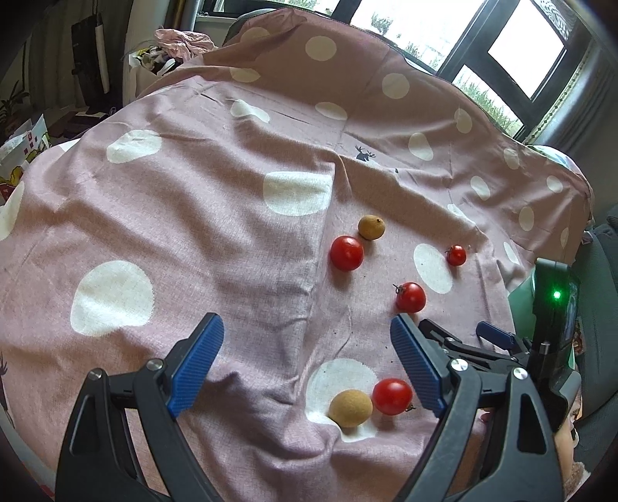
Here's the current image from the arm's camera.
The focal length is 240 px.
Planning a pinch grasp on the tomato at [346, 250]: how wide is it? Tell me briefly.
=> 29 millimetres
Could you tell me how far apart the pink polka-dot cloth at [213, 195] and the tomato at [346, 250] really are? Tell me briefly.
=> About 125 millimetres, straight-line.
